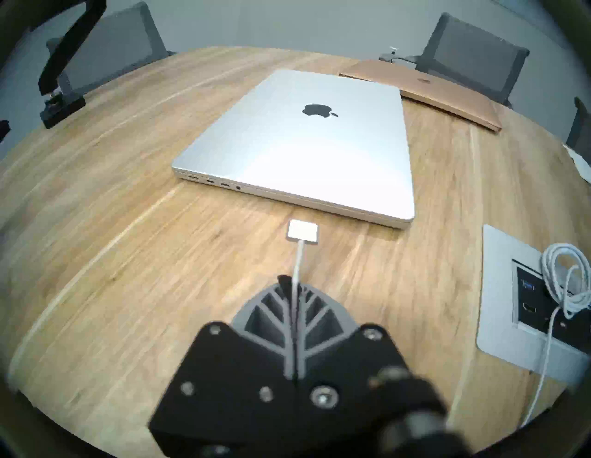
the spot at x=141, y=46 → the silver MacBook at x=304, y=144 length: 101.9 centimeters
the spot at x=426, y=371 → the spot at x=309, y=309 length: 9.2 centimeters
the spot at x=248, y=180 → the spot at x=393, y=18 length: 234.3 centimeters
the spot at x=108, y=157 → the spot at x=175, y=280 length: 20.8 centimeters
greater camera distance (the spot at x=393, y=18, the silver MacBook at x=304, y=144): The spot at x=393, y=18
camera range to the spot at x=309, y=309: 9.2 centimeters
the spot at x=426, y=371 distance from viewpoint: 11.6 centimeters
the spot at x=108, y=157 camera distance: 24.2 centimeters
